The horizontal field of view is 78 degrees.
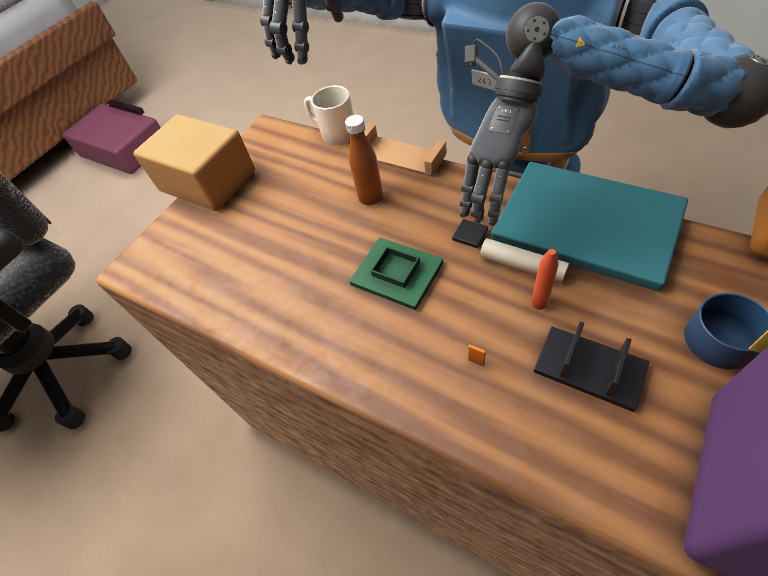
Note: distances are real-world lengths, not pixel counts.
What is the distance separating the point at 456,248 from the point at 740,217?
1604mm

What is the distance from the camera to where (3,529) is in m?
1.525

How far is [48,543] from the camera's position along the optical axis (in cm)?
148.1

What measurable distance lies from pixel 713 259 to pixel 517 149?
38.8 cm

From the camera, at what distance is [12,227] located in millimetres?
1257

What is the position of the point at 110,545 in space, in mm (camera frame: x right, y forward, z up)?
(-838, 1452, -789)

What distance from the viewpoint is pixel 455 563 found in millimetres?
1303

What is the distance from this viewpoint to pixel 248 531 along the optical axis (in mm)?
1422

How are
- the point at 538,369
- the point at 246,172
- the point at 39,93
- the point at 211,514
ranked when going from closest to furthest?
1. the point at 538,369
2. the point at 246,172
3. the point at 211,514
4. the point at 39,93

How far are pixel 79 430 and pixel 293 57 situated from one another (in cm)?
161.9

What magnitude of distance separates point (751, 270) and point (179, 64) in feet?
11.157

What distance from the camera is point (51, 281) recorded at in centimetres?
136.8

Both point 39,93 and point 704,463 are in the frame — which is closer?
point 704,463

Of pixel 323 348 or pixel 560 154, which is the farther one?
pixel 560 154

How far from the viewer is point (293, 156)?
3.484 feet

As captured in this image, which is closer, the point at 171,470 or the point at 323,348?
the point at 323,348

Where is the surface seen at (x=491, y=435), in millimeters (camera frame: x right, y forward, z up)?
(148, 653, -203)

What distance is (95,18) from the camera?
2.466 metres

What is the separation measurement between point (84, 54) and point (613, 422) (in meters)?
2.976

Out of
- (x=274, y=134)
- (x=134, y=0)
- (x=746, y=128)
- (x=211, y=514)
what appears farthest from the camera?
(x=134, y=0)

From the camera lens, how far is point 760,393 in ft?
1.604

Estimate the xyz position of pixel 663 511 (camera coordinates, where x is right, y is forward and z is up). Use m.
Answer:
(0.338, 0.574, -0.271)

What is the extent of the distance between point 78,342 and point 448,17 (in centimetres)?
183.2
